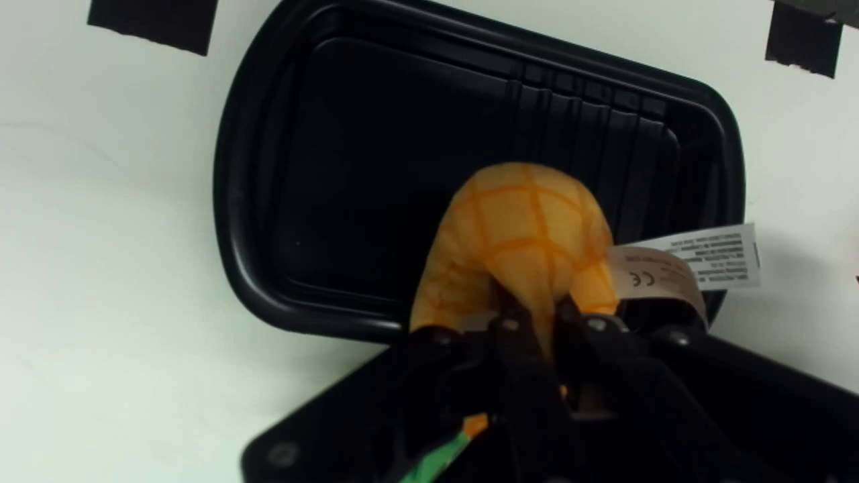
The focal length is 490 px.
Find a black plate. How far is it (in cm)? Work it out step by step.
Position in the image: (376, 168)
Endpoints: (214, 171), (745, 171)
Span in pixels = 745 - 214 = 531 px
True span ≈ 24.8 cm
Distance from the camera = focal length × true span / span in pixels = 490 × 24.8 / 531 = 22.9 cm
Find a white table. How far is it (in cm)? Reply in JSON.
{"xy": [101, 235], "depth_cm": 21.7}
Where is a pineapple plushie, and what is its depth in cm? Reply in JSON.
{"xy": [520, 221], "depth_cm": 15.9}
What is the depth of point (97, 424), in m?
0.22
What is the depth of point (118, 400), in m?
0.22
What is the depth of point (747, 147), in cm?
27.4
